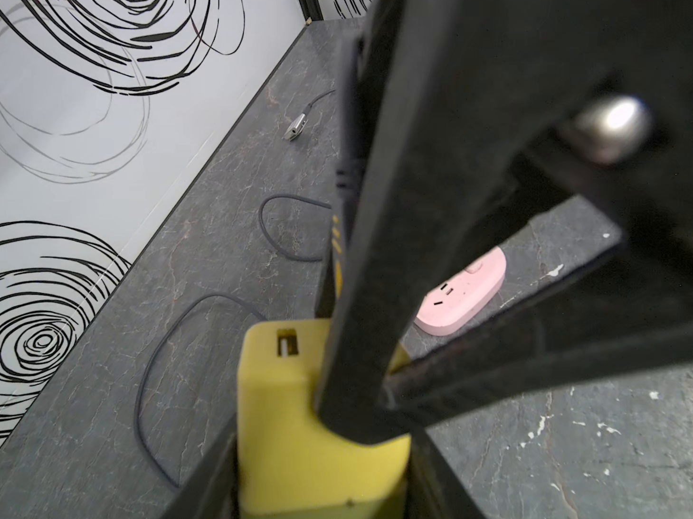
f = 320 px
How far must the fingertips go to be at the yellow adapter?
2.3 cm
